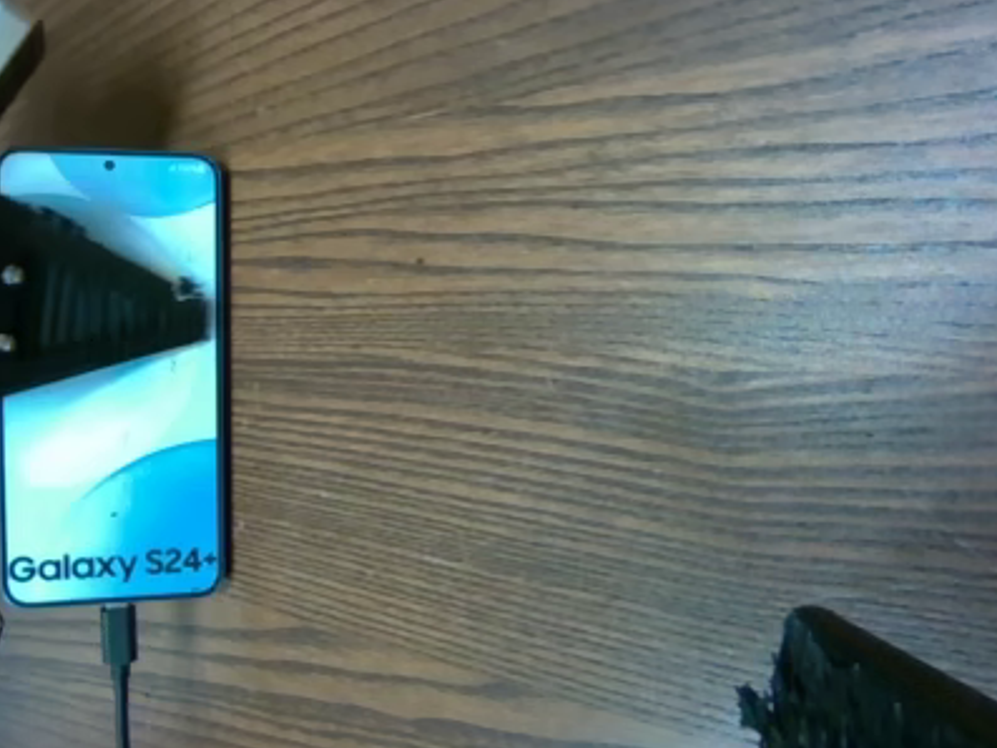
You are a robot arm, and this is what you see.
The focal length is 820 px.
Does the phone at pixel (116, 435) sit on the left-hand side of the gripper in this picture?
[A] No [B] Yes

B

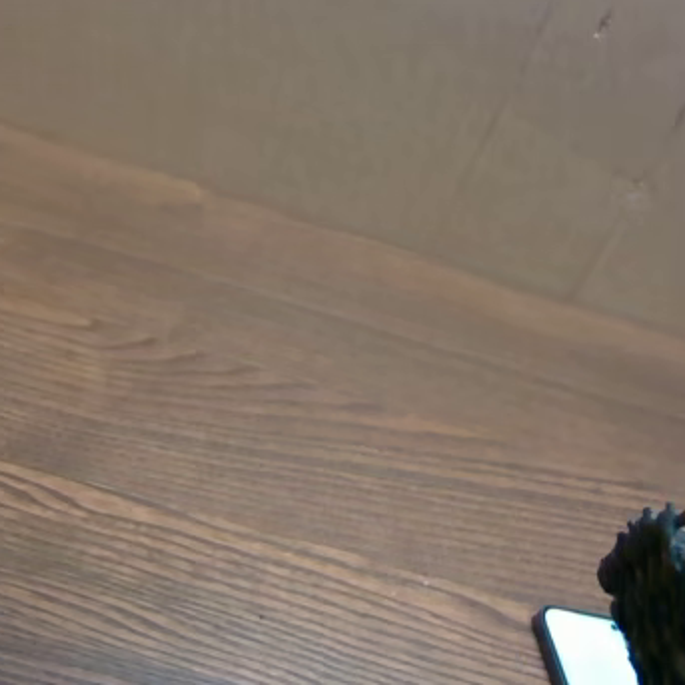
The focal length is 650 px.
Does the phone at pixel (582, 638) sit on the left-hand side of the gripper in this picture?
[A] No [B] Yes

A

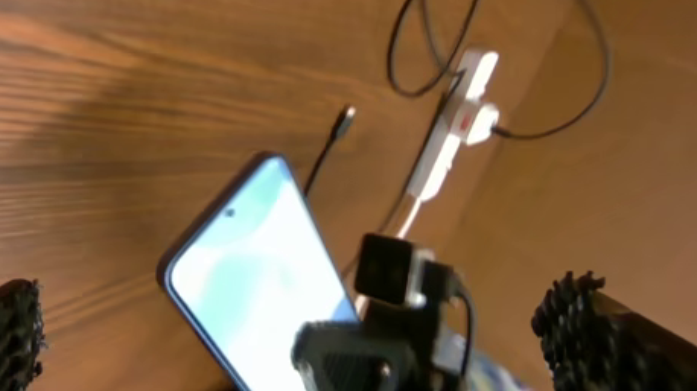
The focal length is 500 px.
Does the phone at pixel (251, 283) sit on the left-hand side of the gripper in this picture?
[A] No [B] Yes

B

